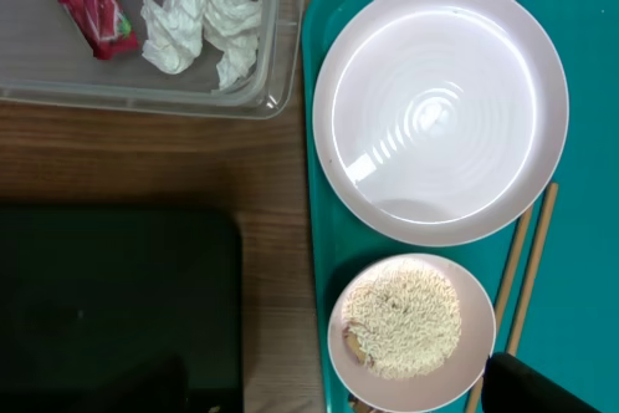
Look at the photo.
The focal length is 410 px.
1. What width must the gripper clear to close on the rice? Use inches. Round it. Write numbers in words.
three inches
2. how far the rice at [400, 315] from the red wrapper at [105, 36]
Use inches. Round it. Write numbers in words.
eleven inches
